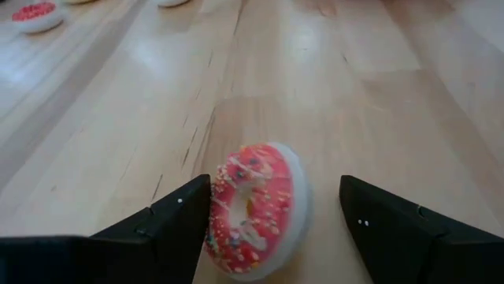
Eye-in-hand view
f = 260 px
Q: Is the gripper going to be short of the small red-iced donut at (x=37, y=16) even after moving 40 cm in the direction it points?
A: no
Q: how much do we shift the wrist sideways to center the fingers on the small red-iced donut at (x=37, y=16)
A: left by 24.9 cm
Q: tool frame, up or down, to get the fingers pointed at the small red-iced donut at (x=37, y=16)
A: up
